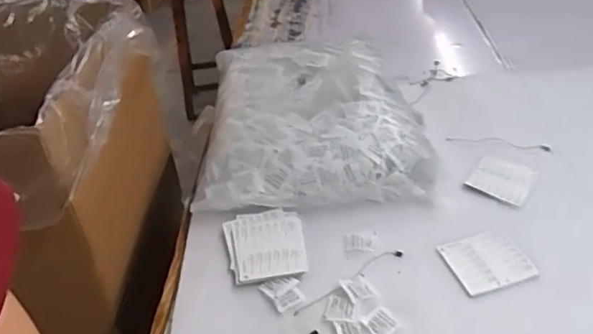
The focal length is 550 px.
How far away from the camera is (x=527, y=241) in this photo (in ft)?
2.48

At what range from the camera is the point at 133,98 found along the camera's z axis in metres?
1.37

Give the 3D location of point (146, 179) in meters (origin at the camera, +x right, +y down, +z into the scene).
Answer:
(-0.381, 0.030, 1.424)

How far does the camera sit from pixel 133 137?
1.40m

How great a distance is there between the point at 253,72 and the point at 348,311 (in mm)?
479

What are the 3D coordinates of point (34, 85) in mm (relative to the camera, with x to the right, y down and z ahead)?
(-522, -163, 1111)

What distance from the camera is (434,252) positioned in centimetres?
75.3

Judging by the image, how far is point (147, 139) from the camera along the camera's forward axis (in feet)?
4.58

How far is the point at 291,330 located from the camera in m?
0.67

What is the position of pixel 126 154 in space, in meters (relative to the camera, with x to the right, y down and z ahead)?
(-0.427, -0.033, 1.405)

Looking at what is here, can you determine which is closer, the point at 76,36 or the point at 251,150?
the point at 251,150

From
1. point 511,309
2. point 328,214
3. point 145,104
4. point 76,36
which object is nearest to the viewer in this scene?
point 511,309

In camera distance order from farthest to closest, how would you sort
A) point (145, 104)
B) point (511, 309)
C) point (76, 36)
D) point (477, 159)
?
point (145, 104), point (76, 36), point (477, 159), point (511, 309)

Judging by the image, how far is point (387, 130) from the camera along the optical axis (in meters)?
0.85

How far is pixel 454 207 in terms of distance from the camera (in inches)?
32.55

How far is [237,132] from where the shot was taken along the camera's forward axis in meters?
0.88

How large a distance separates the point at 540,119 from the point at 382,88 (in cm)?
37.7

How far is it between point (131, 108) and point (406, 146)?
2.622 ft

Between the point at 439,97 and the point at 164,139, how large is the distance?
69.0cm

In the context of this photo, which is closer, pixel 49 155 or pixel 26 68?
pixel 49 155

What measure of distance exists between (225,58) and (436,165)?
49.4 centimetres

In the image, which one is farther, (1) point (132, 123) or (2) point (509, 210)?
(1) point (132, 123)

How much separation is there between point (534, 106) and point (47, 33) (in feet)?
3.24
